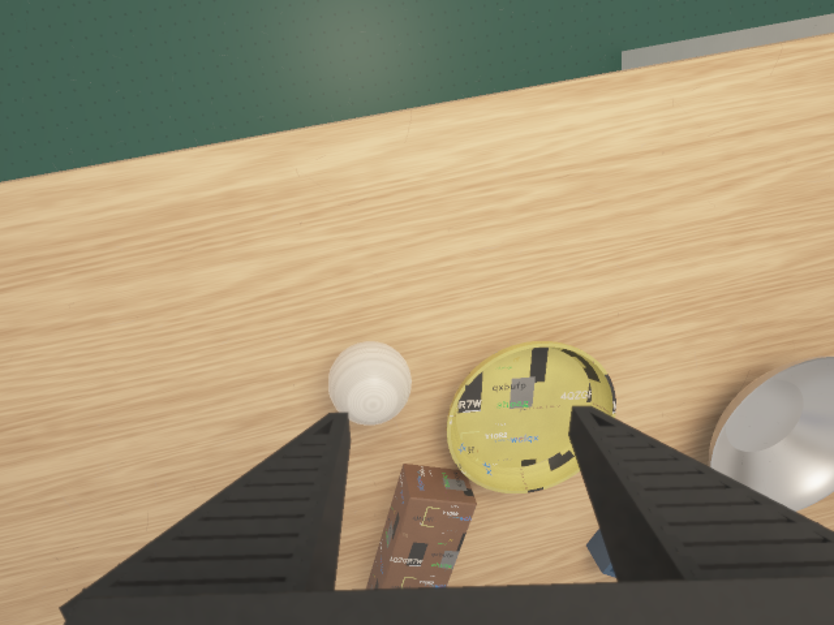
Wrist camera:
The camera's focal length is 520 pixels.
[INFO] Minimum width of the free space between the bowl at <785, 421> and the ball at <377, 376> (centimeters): 18.6
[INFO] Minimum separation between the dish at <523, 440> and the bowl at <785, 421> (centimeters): 6.1
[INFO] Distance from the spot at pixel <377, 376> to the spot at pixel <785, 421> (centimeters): 28.6
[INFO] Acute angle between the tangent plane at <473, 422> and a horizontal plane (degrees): 0
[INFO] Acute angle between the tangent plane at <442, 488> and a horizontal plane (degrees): 90
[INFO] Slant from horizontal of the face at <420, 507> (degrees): 1
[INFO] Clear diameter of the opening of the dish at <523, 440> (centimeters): 9.7
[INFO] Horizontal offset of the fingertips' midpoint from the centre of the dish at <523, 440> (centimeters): 12.6
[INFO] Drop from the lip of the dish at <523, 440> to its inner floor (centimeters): 1.4
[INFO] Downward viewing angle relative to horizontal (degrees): 66
